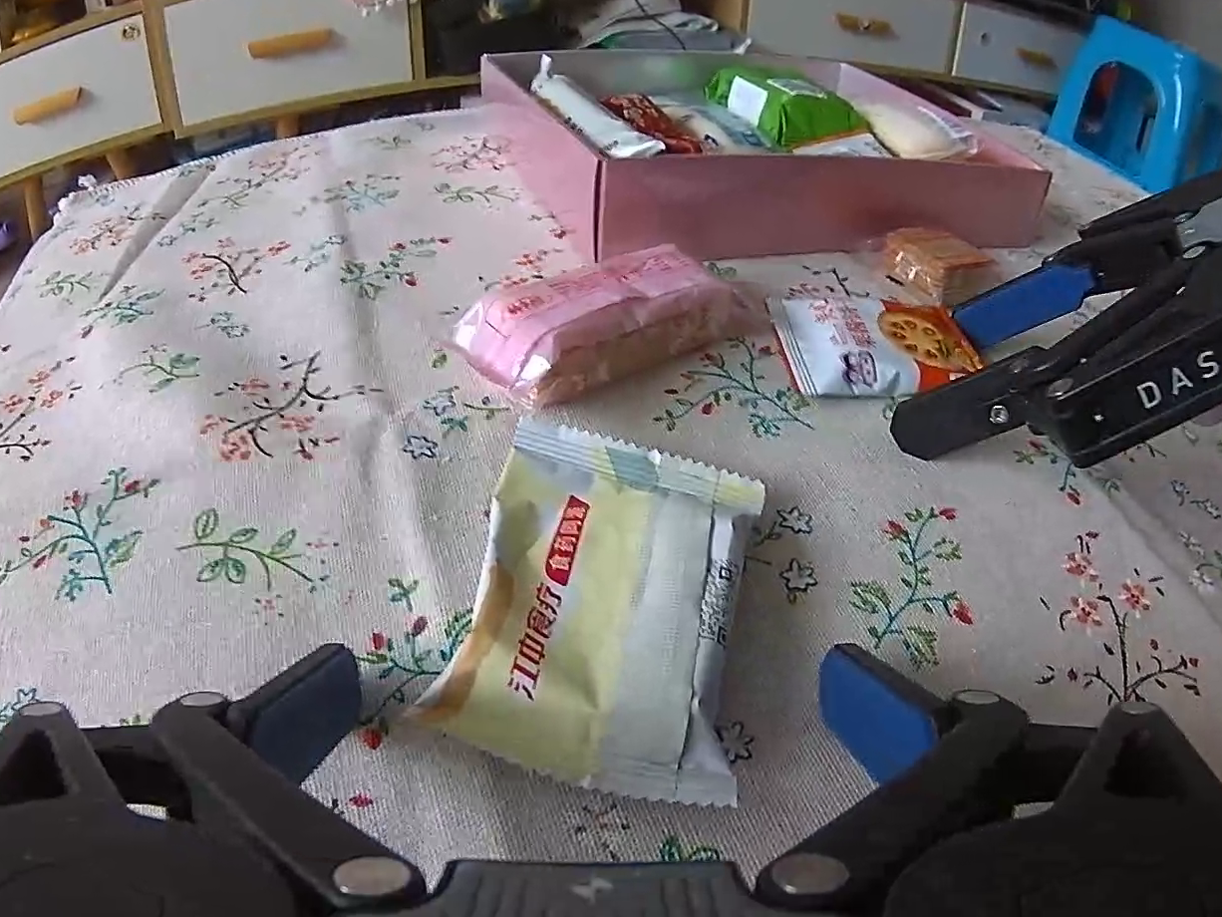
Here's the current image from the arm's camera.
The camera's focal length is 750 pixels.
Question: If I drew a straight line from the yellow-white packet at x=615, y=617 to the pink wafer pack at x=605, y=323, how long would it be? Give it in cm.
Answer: 9.0 centimeters.

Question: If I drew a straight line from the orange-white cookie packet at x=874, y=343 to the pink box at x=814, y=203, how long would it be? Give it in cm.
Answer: 8.5 centimeters.

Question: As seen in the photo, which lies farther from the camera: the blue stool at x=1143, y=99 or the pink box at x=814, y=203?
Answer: The blue stool.

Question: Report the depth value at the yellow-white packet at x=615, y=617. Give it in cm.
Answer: 15.3 centimeters.

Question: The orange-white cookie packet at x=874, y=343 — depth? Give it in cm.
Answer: 22.5 centimeters.

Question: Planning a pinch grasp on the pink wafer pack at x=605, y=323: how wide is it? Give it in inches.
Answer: 1.4 inches.

